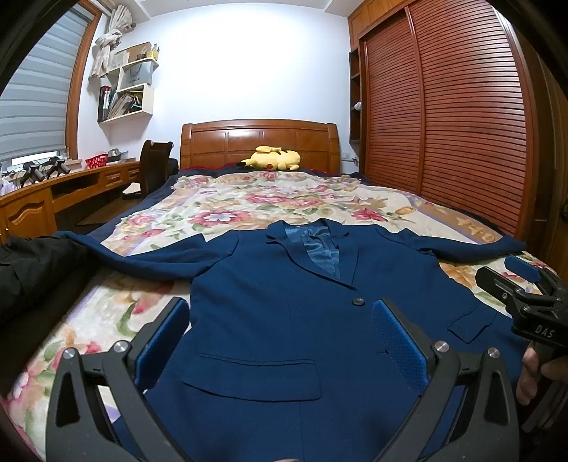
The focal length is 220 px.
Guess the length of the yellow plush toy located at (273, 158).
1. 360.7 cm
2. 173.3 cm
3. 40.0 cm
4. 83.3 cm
3. 40.0 cm
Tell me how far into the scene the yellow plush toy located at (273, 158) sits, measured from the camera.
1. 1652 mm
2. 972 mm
1. 1652 mm
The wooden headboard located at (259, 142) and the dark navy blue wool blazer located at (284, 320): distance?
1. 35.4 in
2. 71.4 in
2. 71.4 in
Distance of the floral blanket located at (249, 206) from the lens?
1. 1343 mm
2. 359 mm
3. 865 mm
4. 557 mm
3. 865 mm
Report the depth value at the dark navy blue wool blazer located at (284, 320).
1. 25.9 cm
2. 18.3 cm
1. 25.9 cm
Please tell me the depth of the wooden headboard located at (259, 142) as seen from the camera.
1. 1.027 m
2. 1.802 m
2. 1.802 m
